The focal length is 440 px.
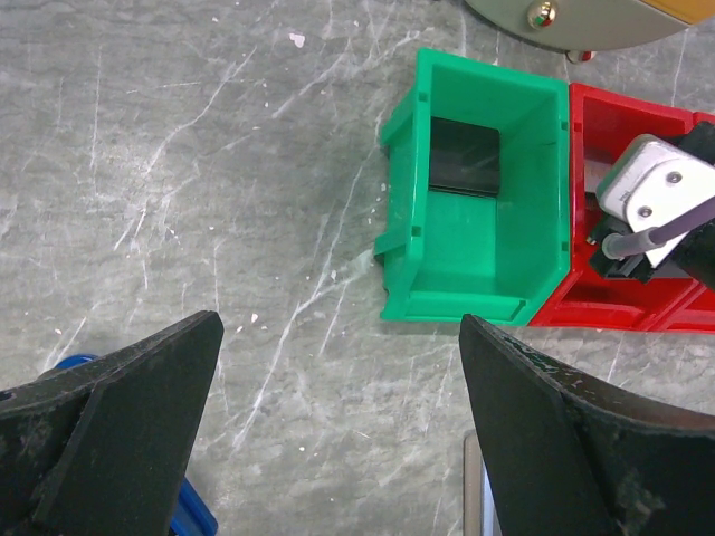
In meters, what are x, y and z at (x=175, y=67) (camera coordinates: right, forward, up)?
(-0.133, 0.320, 0.150)

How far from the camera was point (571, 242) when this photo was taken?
30.6 centimetres

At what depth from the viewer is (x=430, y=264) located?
361mm

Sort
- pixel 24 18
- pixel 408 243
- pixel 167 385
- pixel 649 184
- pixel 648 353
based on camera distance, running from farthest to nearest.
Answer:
pixel 648 353
pixel 24 18
pixel 408 243
pixel 649 184
pixel 167 385

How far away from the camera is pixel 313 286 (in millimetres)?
333

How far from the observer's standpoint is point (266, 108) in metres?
0.336

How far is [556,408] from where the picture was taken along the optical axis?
0.085 meters

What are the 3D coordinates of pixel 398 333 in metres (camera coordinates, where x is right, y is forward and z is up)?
(0.033, 0.347, -0.049)

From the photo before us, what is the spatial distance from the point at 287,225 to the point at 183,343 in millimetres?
216

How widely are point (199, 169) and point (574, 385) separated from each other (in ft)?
0.970

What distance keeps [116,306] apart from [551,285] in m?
0.304

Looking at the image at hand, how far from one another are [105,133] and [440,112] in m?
0.250

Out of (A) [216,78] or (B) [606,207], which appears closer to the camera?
(B) [606,207]

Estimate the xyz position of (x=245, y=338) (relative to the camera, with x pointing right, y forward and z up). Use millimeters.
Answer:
(-80, 316, -49)

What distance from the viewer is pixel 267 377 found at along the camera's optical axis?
317 millimetres

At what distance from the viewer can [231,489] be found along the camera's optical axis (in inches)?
11.97

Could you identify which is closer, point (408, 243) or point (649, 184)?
point (649, 184)

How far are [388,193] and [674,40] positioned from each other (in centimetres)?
37.6

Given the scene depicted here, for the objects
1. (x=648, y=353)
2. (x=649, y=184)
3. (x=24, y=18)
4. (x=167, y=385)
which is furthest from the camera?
(x=648, y=353)

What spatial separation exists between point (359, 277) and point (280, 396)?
0.350 ft

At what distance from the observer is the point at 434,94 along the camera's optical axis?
0.323m

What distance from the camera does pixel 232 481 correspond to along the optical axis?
305 millimetres

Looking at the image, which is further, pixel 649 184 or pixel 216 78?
pixel 216 78
